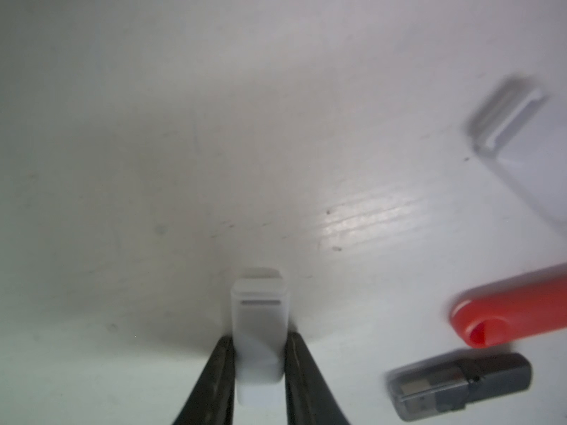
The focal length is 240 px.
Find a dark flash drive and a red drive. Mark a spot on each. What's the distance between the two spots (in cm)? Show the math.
Dark flash drive: pixel (436, 390), depth ≈ 8.8 cm
Red drive: pixel (542, 307), depth ≈ 7.2 cm
Gap in the image plane ≈ 4.1 cm
Depth gap = 8.8 - 7.2 = 1.6 cm
Straight-line distance = √(gap in the image plane² + depth gap²) = √(4.1² + 1.6²) = 4.4 cm
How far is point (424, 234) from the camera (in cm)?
6.6
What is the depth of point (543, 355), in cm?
8.6
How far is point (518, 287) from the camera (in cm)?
7.4
